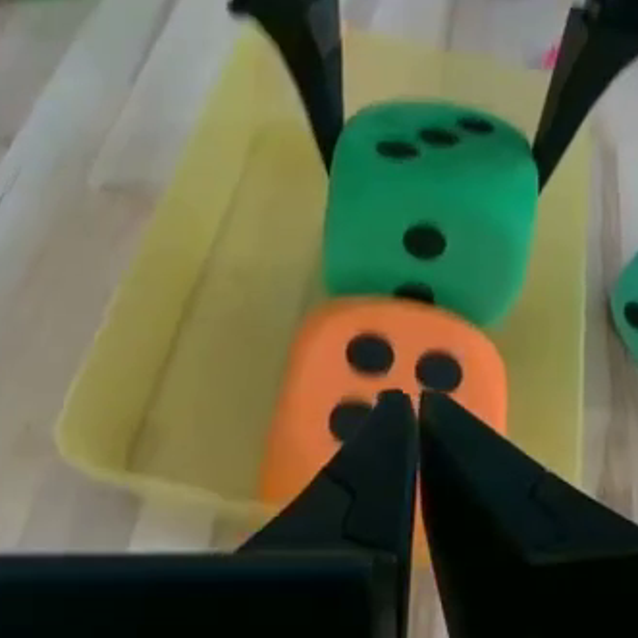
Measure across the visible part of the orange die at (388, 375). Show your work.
Physical size ≈ 8.3 cm
Endpoints: (276, 412), (491, 343)
Apparent size = sqrt((491 - 276)^2 + (412 - 343)^2) = 226 px
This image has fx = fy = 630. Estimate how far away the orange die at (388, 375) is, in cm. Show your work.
Depth = focal length * physical size / apparent size = 630 * 8.3 / 226 = 23.1 cm
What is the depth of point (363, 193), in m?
0.23
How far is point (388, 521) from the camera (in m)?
0.06
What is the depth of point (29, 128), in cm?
35.5
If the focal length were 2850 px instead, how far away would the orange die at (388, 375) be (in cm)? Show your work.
Depth = focal length * physical size / apparent size = 2850 * 8.3 / 226 = 104.7 cm
